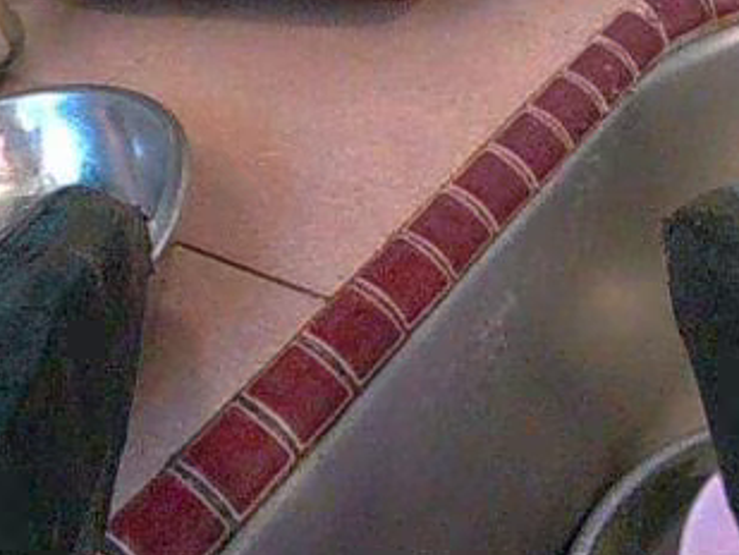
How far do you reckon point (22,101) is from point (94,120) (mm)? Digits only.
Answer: 27
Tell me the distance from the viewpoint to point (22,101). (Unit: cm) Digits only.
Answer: 27.0
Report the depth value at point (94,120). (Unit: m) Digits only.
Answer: 0.260
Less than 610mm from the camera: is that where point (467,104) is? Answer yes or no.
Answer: Yes.
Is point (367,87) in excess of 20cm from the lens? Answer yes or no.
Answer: Yes.
